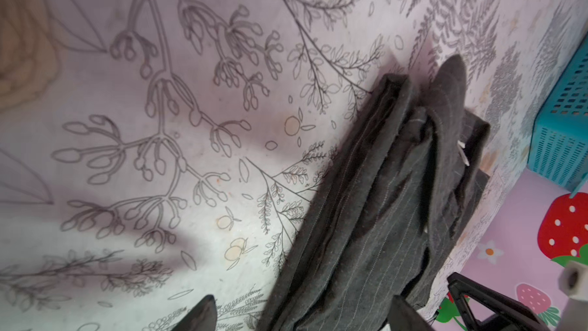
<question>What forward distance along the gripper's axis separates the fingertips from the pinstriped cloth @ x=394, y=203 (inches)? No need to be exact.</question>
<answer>2</answer>
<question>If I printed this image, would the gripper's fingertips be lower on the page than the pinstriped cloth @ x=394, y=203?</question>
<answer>yes</answer>
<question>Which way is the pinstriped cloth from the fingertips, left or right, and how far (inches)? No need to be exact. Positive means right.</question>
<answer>2</answer>
